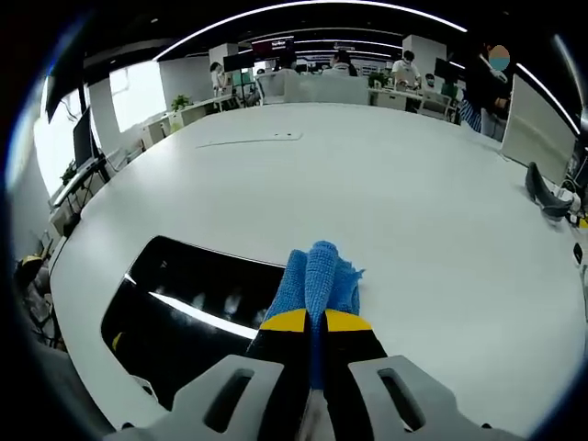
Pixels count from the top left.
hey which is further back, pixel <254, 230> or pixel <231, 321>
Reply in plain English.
Pixel <254, 230> is deeper.

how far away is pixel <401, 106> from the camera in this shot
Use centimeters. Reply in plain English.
Roughly 201.8 centimetres from the viewpoint.

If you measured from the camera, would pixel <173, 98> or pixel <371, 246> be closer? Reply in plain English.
Looks like pixel <371, 246>.

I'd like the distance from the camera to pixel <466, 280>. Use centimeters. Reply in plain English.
About 13.5 centimetres.

